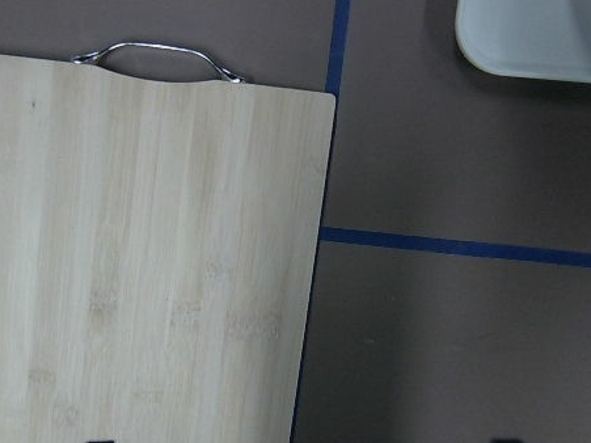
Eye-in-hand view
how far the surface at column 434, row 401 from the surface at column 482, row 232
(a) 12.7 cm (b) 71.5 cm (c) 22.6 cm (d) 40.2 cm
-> a
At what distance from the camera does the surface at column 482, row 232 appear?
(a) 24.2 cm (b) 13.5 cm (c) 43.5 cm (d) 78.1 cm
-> c
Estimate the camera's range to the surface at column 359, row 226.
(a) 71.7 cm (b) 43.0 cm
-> b
